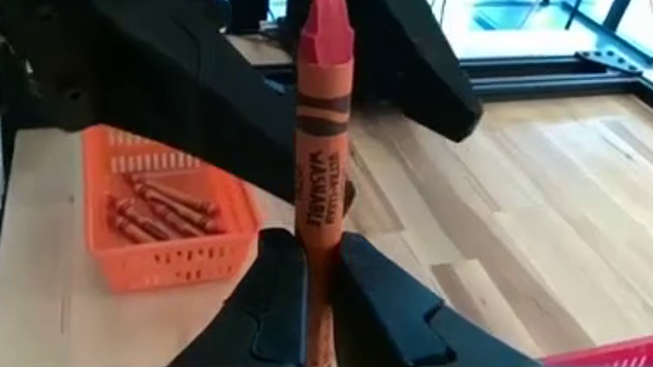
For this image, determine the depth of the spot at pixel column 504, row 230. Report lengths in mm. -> 501 millimeters
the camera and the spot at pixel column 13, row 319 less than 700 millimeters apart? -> yes
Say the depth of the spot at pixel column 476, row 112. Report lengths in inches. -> 4.6 inches
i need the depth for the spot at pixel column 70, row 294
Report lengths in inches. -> 14.7 inches
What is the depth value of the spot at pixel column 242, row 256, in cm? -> 39.0 centimeters
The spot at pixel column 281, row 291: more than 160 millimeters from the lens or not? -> no
